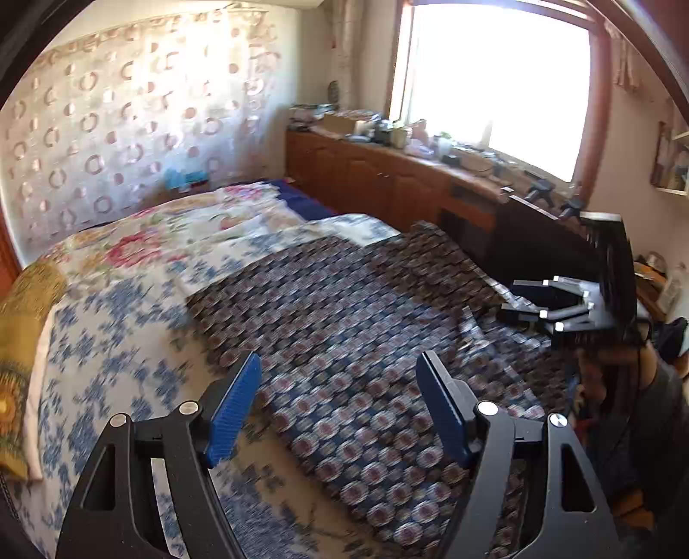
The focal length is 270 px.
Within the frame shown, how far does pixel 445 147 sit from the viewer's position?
1371 mm

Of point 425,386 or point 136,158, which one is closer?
point 425,386

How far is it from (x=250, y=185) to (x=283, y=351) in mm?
1372

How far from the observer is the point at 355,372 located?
210 mm

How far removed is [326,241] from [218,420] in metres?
0.293

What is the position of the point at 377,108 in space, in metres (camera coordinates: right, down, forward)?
(0.305, -1.378, 1.659)

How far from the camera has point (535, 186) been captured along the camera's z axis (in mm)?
989

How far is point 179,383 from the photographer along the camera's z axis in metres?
0.194

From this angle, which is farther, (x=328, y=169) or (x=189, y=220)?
(x=328, y=169)

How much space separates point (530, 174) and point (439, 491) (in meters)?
1.575

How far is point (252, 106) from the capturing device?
1600 millimetres

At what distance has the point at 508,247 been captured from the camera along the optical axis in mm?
680

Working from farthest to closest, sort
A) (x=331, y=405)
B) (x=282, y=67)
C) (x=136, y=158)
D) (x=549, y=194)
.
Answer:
(x=282, y=67) > (x=136, y=158) > (x=549, y=194) > (x=331, y=405)

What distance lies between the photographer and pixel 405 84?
145.9cm

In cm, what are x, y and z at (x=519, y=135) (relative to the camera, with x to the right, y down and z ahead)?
(107.8, -92.3, 110.1)

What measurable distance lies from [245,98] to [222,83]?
227mm

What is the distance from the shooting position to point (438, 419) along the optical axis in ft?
0.264

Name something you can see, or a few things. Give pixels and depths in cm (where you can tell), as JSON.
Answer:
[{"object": "bed", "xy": [99, 326]}, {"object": "dark patterned cloth", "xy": [344, 309], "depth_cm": 26.5}]
